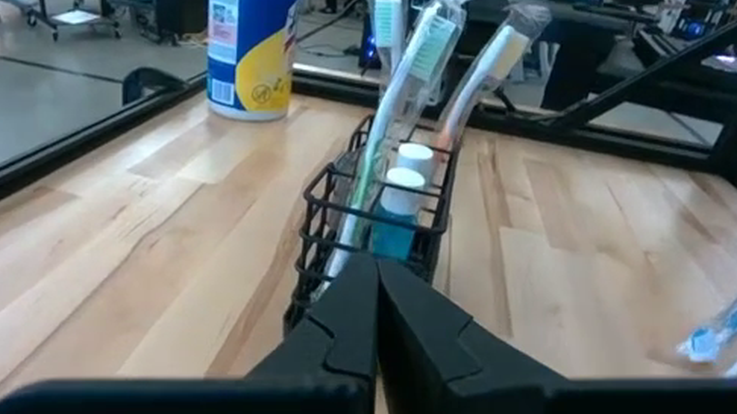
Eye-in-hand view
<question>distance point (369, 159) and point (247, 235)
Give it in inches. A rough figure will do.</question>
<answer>~7 in</answer>
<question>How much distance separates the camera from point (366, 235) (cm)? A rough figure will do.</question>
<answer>~28 cm</answer>
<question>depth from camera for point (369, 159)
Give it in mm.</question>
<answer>~252 mm</answer>
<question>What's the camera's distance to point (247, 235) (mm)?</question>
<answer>~388 mm</answer>
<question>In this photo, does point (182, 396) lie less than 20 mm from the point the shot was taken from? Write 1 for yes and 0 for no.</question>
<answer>0</answer>
